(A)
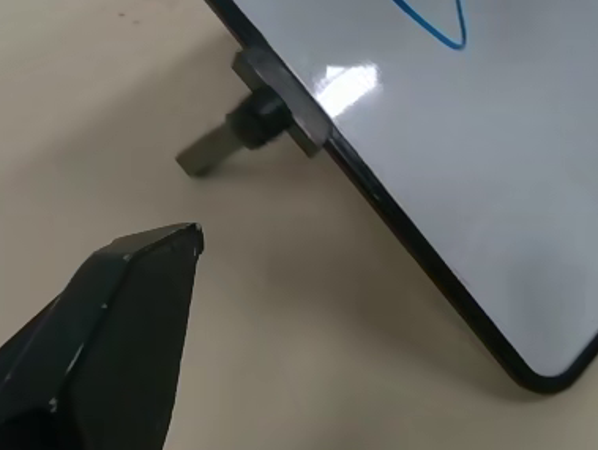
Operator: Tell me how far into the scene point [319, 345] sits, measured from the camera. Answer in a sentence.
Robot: It's 175 millimetres away.
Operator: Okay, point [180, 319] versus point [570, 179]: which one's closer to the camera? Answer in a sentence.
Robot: Point [180, 319] is closer.
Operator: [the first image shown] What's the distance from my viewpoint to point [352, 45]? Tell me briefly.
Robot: Looks like 167 millimetres.
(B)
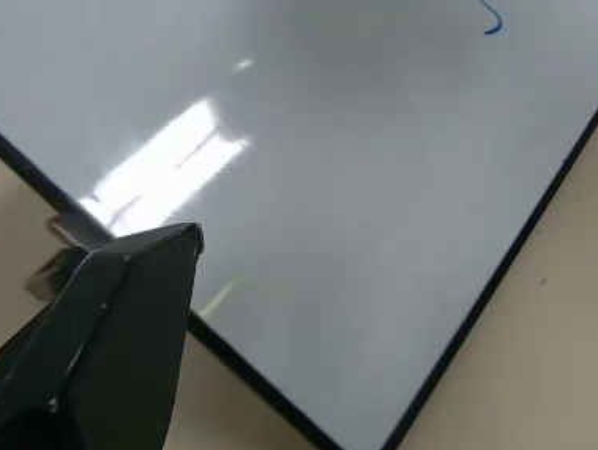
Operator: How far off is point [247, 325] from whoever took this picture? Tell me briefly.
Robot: Somewhere near 195 millimetres.
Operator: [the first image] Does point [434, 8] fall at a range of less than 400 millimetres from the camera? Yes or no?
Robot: yes
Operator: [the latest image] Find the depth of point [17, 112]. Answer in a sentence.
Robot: Its depth is about 179 millimetres.
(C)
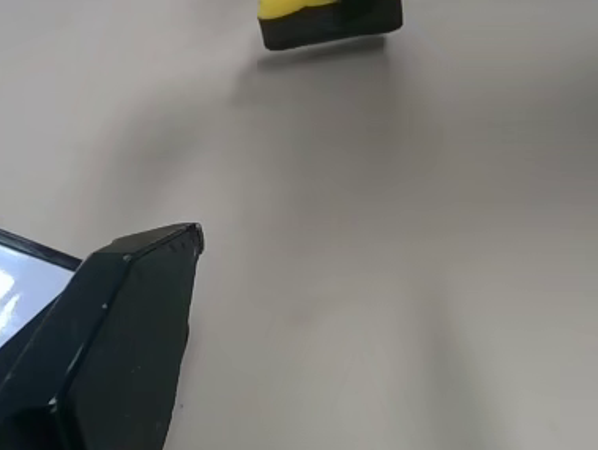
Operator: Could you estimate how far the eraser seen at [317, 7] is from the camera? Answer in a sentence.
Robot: I'd say 318 millimetres.
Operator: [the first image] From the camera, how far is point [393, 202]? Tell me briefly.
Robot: About 162 millimetres.
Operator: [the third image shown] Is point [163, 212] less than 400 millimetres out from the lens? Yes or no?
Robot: yes
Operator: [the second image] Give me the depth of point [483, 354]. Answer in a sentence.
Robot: The depth is 212 millimetres.
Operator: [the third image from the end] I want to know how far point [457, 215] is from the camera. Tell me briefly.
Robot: Maybe 165 millimetres.
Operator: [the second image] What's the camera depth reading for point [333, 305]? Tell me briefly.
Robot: 206 millimetres.
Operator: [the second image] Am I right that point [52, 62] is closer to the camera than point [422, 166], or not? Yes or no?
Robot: yes
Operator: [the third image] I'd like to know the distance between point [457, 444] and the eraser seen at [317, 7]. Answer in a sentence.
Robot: My estimate is 229 millimetres.
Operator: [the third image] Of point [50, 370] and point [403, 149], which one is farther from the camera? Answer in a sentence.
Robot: That's point [403, 149].
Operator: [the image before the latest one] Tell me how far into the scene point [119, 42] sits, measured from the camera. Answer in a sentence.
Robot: That's 195 millimetres.
